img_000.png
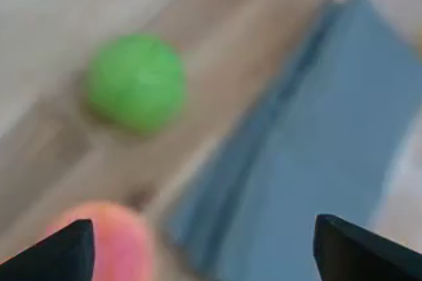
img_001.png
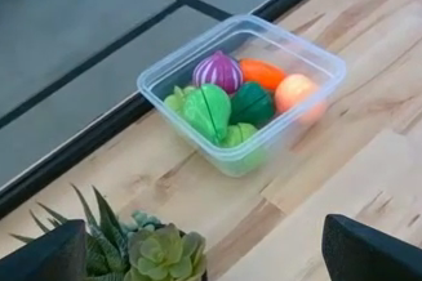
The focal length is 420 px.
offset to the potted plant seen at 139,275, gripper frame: 3 centimetres to the left, 13 centimetres down and 17 centimetres forward.
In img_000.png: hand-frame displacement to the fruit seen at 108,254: 3 centimetres to the left, 4 centimetres down and 5 centimetres forward.
